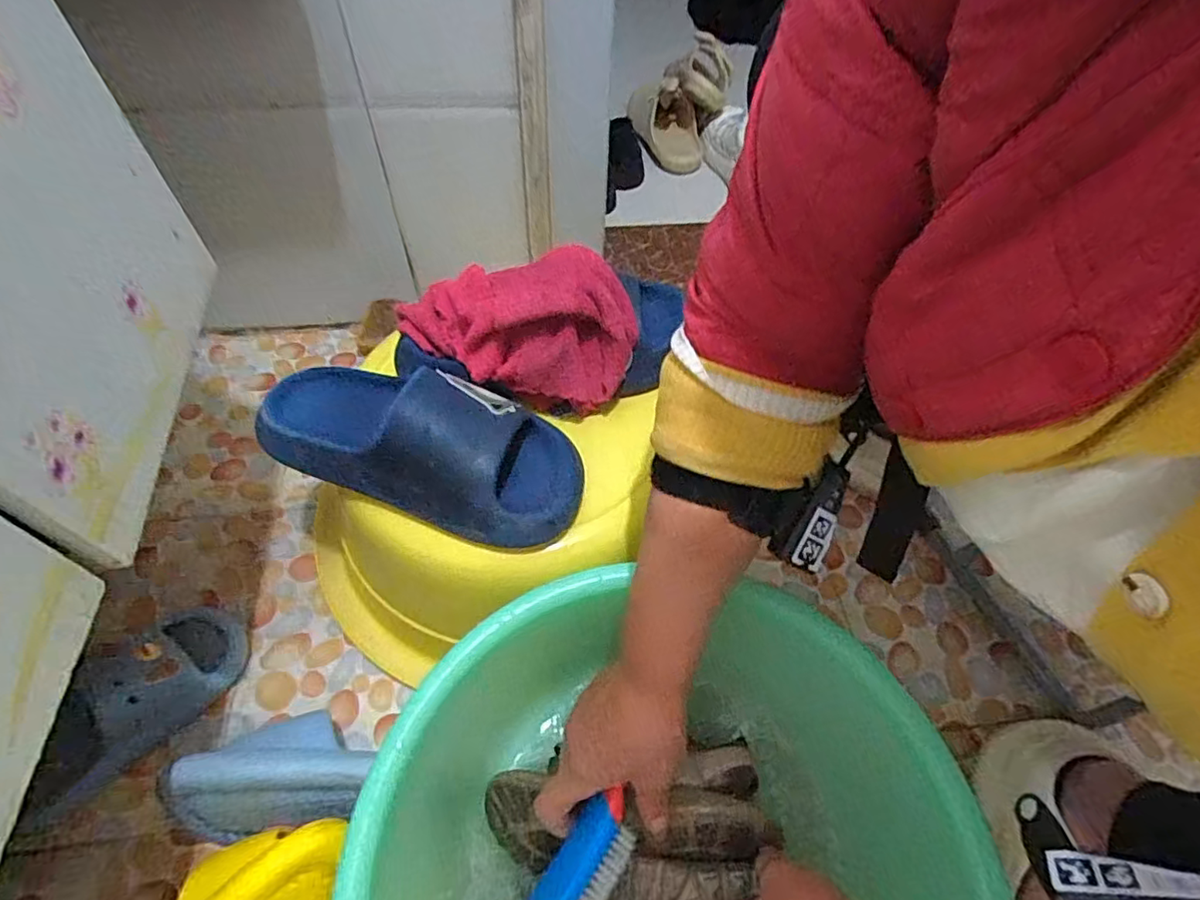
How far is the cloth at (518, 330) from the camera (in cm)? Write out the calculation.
Opposite edges: (399, 329), (639, 329)
Physical size across the view: about 20.8 cm
Apparent size = 639 - 399 = 240 px
Focal length: about 590 px
Distance from the camera = focal length * physical size / apparent size = 590 * 20.8 / 240 = 51.1 cm
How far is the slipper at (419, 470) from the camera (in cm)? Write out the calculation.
Opposite edges: (277, 384), (579, 509)
Physical size across the view: about 25.7 cm
Apparent size = sqrt((579 - 277)^2 + (509 - 384)^2) = 327 px
Distance from the camera = focal length * physical size / apparent size = 590 * 25.7 / 327 = 46.4 cm
